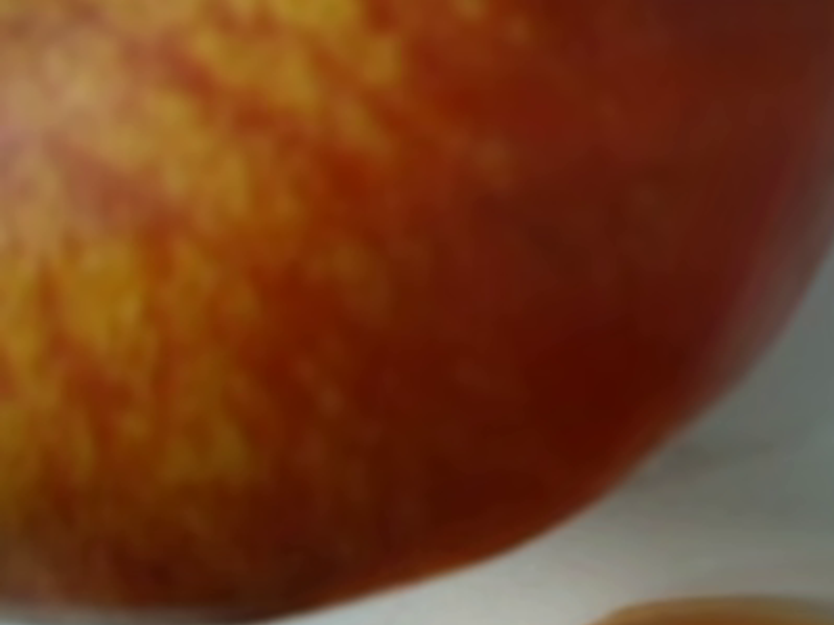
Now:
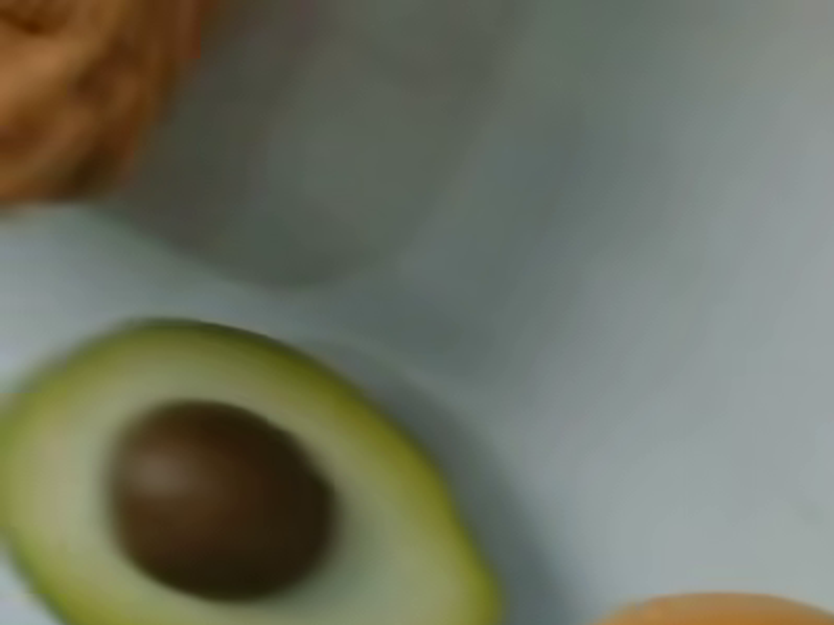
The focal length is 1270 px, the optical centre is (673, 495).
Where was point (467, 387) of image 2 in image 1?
out of view
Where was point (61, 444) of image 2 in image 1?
out of view
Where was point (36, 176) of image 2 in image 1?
out of view
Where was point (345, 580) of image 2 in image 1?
out of view
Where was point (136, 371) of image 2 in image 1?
out of view
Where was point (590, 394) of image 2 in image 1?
out of view
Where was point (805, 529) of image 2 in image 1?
out of view
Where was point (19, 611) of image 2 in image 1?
out of view
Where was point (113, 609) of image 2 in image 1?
out of view
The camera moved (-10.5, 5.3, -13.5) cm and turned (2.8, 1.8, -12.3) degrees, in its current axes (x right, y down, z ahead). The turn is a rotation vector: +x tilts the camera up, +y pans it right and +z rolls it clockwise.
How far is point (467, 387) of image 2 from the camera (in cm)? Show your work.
Same point in image 1: out of view, so can't triangulate
Estimated depth ≈ 26.9 cm
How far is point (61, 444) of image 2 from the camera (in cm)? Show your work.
Same point in image 1: out of view, so can't triangulate
Estimated depth ≈ 23.2 cm
